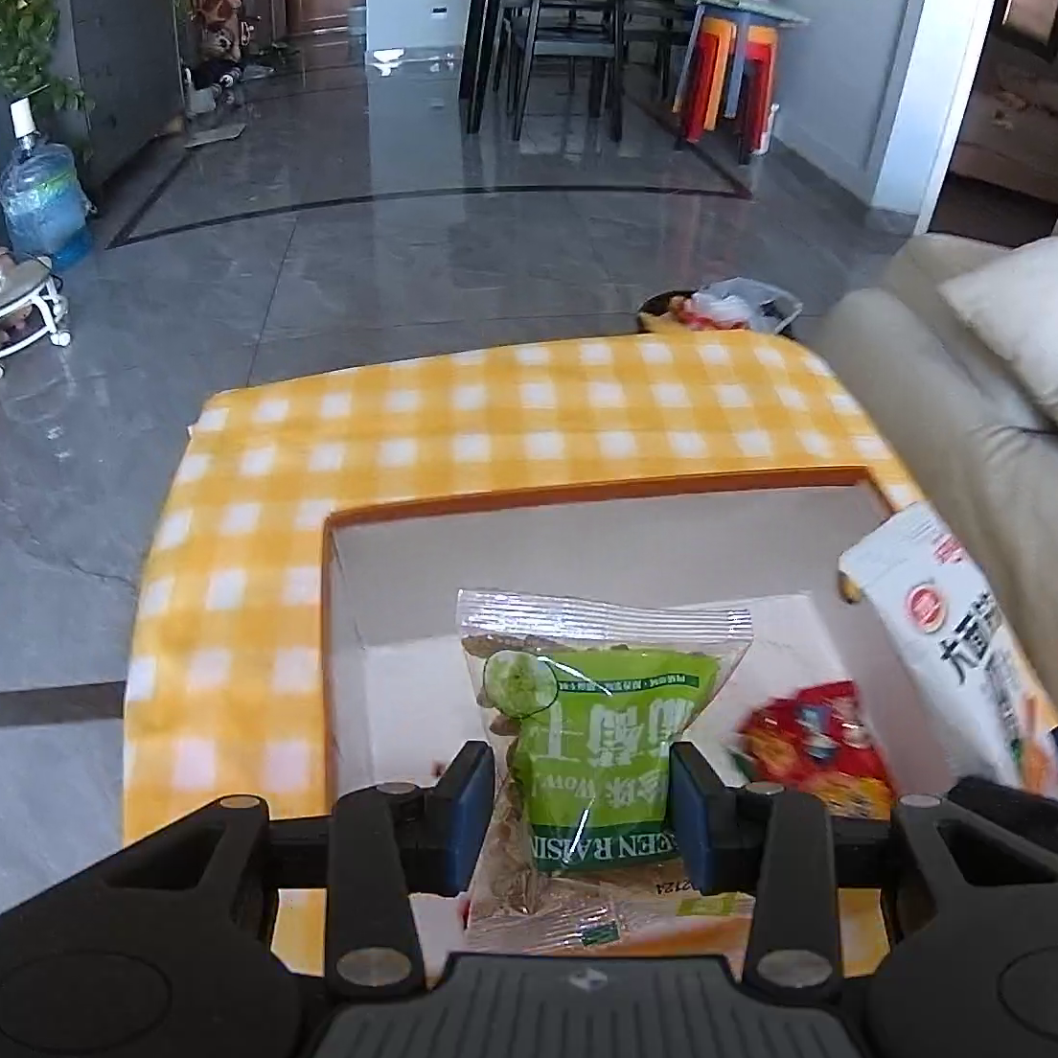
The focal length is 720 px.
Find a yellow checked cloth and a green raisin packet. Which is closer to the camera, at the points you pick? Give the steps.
Yellow checked cloth: at (224, 691), depth ~ 38.1 cm
Green raisin packet: at (586, 691), depth ~ 14.5 cm
Comparison: 14.5 < 38.1
Answer: green raisin packet
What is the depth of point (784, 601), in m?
0.459
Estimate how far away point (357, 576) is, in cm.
35.4
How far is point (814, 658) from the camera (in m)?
0.435
